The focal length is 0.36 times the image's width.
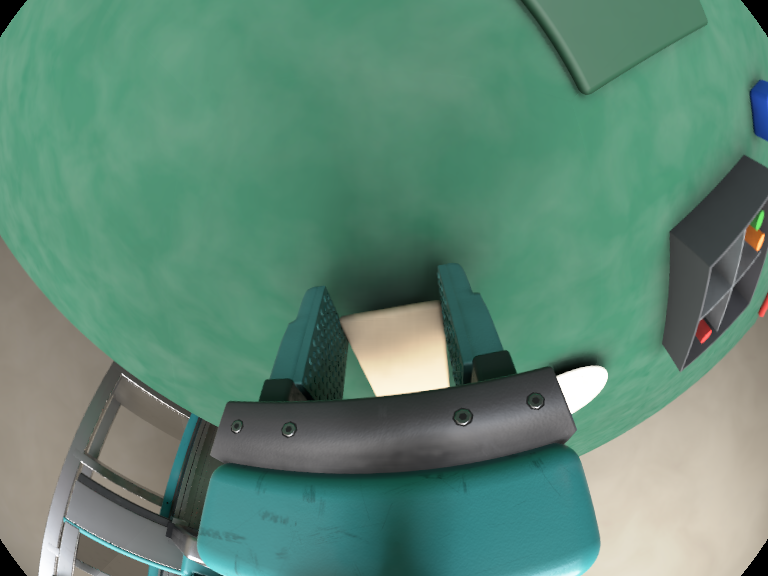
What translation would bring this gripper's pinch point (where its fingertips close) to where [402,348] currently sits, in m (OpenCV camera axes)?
(0.008, 0.023, 0.012)

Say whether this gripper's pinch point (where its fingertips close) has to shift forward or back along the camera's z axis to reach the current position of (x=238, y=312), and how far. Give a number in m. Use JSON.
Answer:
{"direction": "forward", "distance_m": 0.032}

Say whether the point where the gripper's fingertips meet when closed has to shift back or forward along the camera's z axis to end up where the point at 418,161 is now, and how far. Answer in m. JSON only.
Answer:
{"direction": "back", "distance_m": 0.023}

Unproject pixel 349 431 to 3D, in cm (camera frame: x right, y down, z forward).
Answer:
(-0.8, 3.4, 5.9)

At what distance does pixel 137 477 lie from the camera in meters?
0.911

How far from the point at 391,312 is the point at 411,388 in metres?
0.068

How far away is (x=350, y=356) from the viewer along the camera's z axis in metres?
0.188

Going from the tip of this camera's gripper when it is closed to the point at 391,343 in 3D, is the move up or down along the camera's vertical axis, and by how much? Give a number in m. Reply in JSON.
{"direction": "down", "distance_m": 0.020}

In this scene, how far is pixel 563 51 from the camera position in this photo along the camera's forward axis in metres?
0.066

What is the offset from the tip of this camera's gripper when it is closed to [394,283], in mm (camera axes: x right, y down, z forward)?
(3, -11, 17)

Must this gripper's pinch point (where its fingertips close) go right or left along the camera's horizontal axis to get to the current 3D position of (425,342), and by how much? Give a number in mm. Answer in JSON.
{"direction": "right", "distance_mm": 19}

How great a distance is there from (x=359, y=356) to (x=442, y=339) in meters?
0.046

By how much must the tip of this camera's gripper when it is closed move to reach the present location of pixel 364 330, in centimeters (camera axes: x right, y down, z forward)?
(-1.2, 1.2, 0.4)

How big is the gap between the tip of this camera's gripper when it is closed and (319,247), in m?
0.045

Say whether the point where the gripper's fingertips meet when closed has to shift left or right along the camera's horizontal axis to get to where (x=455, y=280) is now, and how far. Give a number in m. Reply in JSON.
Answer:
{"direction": "right", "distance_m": 0.025}

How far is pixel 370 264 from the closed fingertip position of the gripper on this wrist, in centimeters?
2.5

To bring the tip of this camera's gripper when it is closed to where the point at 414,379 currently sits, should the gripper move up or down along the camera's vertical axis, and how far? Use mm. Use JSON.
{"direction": "down", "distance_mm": 47}

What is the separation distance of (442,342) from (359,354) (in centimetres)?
4.5

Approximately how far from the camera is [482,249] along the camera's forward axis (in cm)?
13.5

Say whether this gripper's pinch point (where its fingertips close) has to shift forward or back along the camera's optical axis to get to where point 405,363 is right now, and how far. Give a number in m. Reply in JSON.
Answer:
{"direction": "forward", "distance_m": 0.021}
